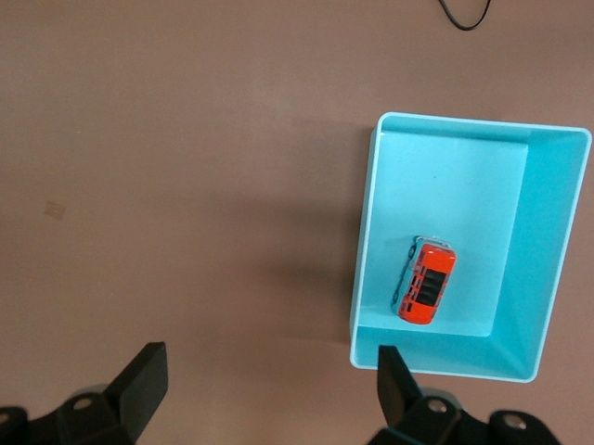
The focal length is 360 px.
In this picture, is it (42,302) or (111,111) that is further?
(42,302)

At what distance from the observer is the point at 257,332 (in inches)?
22.23

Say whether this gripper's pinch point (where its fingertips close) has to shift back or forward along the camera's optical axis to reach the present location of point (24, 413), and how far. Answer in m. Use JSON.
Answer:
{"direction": "back", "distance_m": 0.050}

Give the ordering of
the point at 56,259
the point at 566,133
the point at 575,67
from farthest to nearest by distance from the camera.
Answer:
1. the point at 56,259
2. the point at 575,67
3. the point at 566,133

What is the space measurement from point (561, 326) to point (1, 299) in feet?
2.892

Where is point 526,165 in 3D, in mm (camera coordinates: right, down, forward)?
(319, -82, 500)

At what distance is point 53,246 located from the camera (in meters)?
0.548

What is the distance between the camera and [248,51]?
48.8 cm

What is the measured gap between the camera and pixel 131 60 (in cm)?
49.4

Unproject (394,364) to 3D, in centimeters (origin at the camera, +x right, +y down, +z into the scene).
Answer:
(3.4, 5.1, 12.9)

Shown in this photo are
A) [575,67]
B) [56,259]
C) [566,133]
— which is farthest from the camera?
[56,259]

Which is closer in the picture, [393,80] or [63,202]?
[393,80]

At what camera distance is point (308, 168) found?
0.515m

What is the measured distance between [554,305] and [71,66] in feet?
2.590

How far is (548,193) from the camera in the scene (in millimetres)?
455

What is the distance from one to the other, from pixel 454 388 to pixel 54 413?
0.606m

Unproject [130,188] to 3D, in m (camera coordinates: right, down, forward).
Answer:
(-0.250, -0.052, 0.528)

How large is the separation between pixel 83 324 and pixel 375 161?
51.7 centimetres

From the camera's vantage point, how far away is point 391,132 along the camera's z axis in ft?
1.637

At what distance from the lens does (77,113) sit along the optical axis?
20.08 inches

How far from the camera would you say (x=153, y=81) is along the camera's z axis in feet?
1.636

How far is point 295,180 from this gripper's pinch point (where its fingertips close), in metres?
0.376

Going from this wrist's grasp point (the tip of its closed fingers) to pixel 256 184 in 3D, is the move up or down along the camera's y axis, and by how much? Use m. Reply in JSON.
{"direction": "up", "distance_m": 0.116}

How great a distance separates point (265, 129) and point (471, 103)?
28.6 cm

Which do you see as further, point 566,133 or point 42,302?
point 42,302

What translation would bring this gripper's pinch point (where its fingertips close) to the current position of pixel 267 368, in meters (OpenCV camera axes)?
(-0.040, 0.173, 0.412)

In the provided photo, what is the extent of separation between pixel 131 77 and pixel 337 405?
23.27 inches
